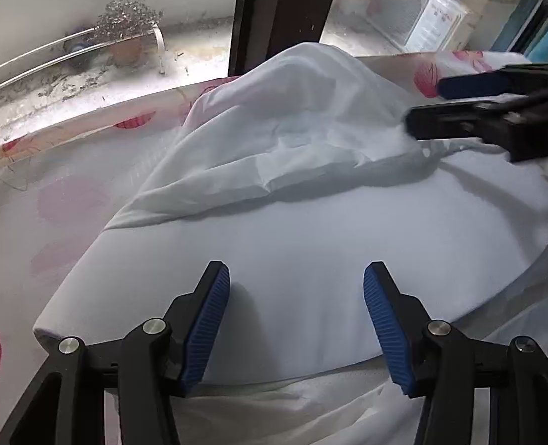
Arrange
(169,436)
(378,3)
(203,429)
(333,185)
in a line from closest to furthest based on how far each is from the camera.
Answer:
(169,436), (203,429), (333,185), (378,3)

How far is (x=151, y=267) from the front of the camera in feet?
0.40

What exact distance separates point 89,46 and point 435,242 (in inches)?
60.12

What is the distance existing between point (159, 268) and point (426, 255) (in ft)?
0.40

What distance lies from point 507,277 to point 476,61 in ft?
0.92

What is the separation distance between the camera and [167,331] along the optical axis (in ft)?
0.27

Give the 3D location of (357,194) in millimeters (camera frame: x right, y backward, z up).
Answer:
(42, -151, 14)

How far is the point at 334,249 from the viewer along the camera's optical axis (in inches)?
5.38

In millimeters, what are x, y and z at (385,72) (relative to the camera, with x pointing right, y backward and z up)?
(88, -213, 118)

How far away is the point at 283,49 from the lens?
0.25m

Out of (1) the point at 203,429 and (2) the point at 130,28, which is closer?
(1) the point at 203,429

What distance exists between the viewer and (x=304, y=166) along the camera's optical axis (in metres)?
0.15

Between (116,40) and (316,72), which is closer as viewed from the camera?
(316,72)

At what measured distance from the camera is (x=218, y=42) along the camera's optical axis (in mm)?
1317

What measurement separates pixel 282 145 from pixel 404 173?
0.228 ft

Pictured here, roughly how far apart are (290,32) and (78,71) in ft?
4.40

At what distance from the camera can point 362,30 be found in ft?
5.64

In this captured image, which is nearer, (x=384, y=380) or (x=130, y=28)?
(x=384, y=380)

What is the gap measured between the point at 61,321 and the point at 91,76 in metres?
1.39

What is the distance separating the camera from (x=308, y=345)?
0.377 ft

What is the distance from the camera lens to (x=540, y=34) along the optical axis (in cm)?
49.8

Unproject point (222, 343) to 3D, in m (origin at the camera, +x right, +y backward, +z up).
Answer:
(-0.020, -0.111, -0.047)

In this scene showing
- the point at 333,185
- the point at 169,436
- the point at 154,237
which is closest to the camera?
the point at 169,436
